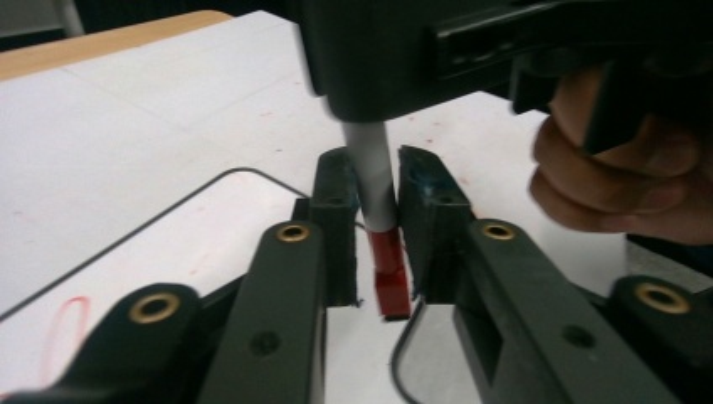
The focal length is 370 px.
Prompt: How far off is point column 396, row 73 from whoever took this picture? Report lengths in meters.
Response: 0.064

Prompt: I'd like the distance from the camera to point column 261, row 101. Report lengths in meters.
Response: 0.345

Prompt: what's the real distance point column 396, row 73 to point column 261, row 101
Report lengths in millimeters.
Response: 305

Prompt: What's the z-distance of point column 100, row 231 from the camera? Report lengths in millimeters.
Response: 210

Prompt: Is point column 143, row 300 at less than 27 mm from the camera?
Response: No

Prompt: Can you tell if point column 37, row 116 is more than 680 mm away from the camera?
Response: No

